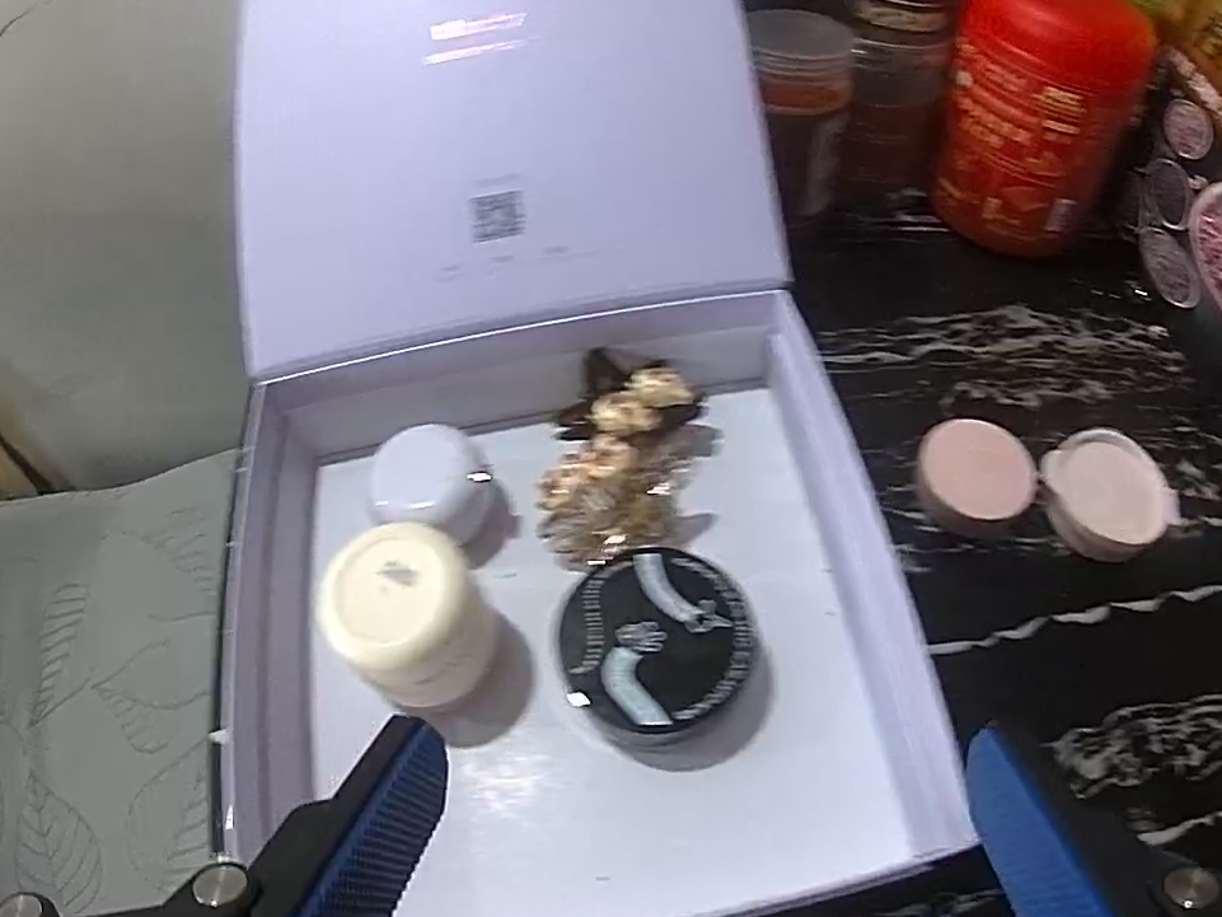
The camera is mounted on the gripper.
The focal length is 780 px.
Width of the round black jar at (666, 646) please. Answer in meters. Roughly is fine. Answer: 0.07 meters
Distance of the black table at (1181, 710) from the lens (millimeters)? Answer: 282 millimeters
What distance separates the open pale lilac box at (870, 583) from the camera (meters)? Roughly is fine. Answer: 0.27 meters
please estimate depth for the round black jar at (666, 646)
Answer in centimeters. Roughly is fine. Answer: 26 centimeters
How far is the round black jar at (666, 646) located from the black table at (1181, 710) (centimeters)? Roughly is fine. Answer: 22 centimeters
